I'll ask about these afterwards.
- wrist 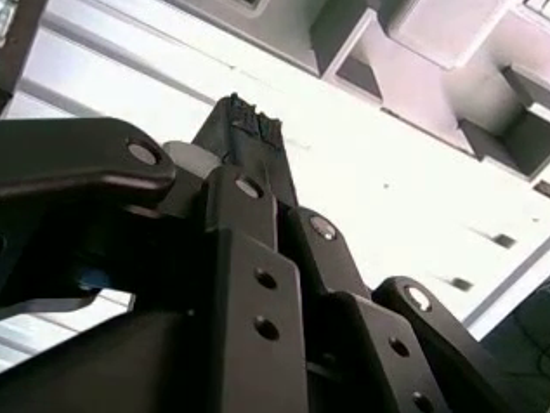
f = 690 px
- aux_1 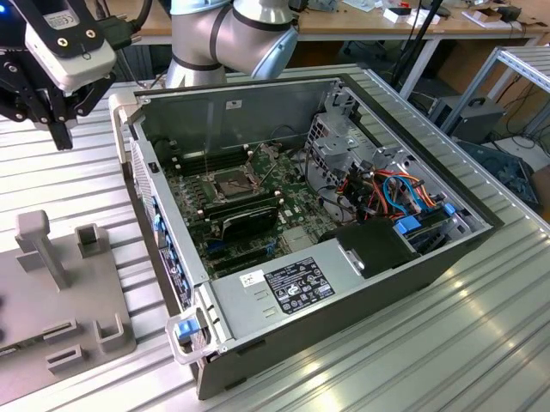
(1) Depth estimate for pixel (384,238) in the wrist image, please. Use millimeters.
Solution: 437 mm
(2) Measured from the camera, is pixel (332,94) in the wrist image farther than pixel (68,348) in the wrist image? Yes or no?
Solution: yes
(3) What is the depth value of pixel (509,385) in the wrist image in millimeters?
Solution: 122 mm
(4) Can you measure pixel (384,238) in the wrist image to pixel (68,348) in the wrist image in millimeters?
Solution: 369 mm
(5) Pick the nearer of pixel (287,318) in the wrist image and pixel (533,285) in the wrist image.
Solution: pixel (287,318) in the wrist image
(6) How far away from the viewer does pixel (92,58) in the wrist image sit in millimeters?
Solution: 361 mm
